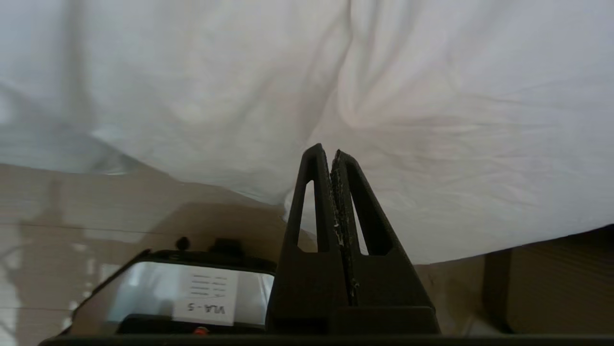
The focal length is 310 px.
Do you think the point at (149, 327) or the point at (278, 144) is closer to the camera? The point at (278, 144)
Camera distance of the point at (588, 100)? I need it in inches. About 7.7 inches
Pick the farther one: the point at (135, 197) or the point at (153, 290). The point at (135, 197)
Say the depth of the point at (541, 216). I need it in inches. About 11.1 inches
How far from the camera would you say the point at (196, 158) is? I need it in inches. About 12.6 inches
